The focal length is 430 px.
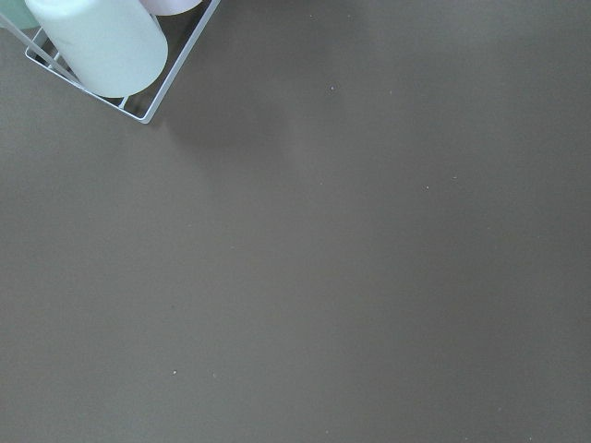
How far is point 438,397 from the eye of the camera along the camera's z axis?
0.426 meters

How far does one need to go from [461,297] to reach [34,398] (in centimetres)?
42.7

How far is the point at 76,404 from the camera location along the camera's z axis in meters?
0.411

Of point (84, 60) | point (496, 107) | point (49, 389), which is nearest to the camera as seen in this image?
point (84, 60)

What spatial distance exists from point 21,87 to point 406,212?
0.403m

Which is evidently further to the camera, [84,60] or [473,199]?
[473,199]

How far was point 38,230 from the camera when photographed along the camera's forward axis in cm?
41.7

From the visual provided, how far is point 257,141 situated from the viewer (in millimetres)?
430

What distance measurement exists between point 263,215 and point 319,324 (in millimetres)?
121

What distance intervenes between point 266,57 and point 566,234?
35.6 cm

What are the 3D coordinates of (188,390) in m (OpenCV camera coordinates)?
(-0.104, 0.162, 0.416)

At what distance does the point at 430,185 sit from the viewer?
1.430 feet

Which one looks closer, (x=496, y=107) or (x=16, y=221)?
(x=16, y=221)

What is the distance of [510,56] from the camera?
1.463 feet

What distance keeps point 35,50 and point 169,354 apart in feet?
0.943

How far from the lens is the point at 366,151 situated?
43.5 cm

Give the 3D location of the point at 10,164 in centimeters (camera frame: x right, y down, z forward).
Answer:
(-27.9, -5.8, 41.8)

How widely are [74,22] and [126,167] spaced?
0.170 metres

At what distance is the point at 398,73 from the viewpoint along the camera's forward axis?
0.440 metres

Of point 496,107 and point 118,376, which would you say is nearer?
point 118,376

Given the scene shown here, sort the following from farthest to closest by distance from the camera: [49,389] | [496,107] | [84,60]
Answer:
[496,107] → [49,389] → [84,60]

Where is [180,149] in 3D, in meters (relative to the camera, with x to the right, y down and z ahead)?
(-0.115, -0.074, 0.427)

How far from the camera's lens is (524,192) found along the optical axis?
439 millimetres
